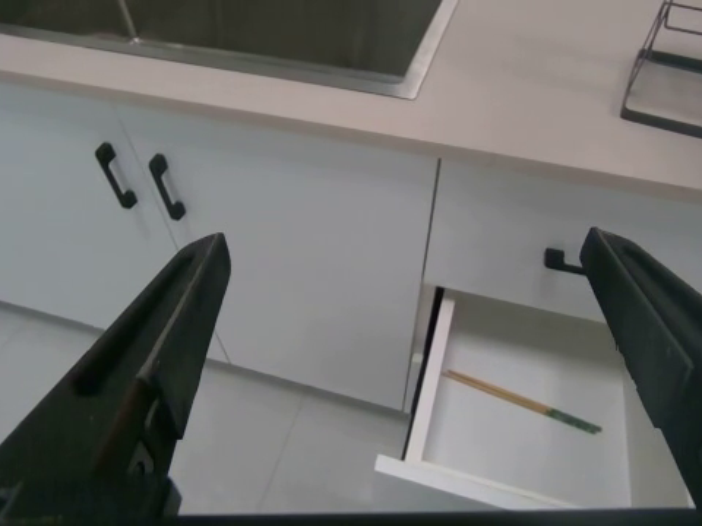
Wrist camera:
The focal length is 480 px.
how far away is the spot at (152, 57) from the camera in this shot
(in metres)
0.522 m

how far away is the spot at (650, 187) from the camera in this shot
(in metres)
0.391 m

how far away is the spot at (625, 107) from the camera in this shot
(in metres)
0.437 m

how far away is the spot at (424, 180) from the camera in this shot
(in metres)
0.476 m

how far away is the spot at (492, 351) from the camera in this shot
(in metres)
0.732 m

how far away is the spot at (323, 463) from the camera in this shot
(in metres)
0.906 m

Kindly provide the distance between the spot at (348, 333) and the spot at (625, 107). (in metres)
0.487 m

